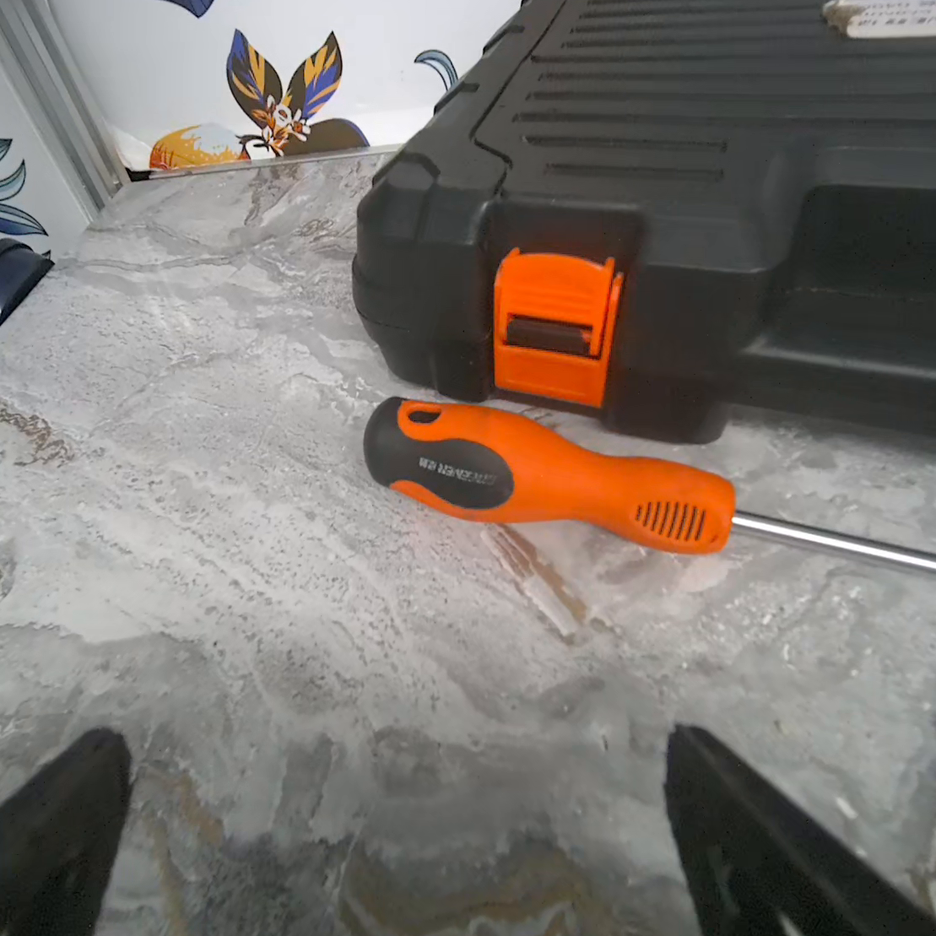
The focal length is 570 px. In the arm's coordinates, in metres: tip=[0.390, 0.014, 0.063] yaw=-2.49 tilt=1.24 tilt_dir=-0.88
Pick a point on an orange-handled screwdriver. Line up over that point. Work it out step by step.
Orange-handled screwdriver: pixel (547, 478)
Where the gripper would land: (430, 839)
Error right in the image ~ 0.040 m
Error up in the image ~ 0.077 m
Image right, in the arm's axes = (cos(yaw), sin(yaw)) = (cos(-2.49), sin(-2.49)) = (-0.795, -0.606)
Image up, in the arm's axes = (-sin(yaw), cos(yaw)) = (0.606, -0.795)
Move = error right * image right + error up * image up = 0.040 * (-0.795, -0.606) + 0.077 * (0.606, -0.795) = (0.015, -0.085) m
New position = tip + move = (0.390, 0.014) + (0.015, -0.085) = (0.405, -0.071) m
Length of the move = sqrt(0.015**2 + (-0.085)**2) = 0.086 m
Lined up to begin with (within 0.02 m)? 0.086 >= 0.02, so no
